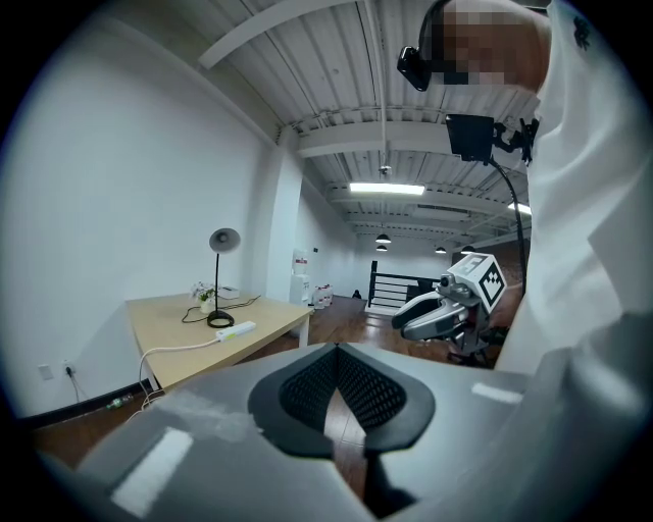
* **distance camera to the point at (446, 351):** 5.7 ft.
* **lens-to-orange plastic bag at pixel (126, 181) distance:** Not in this picture.
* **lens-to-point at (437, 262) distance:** 14.2 ft.
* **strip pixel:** (234, 330)
